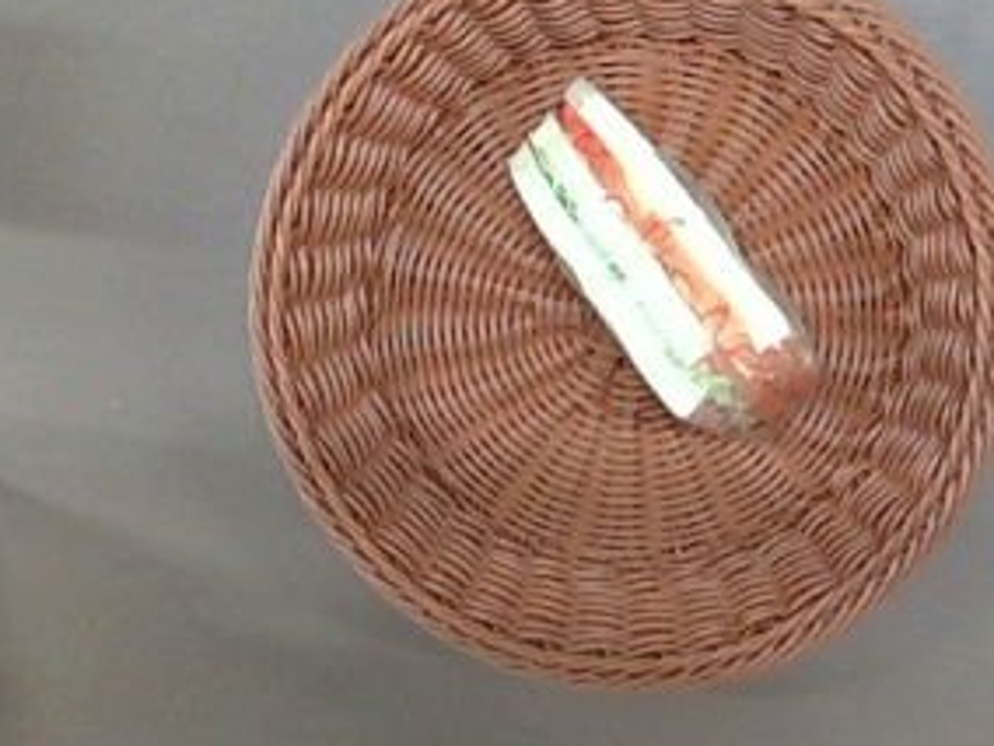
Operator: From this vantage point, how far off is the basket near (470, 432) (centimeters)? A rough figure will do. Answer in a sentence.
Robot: Looking through the camera, the basket near (470, 432) is about 58 cm away.
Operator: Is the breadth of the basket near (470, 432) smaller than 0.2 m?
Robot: No.
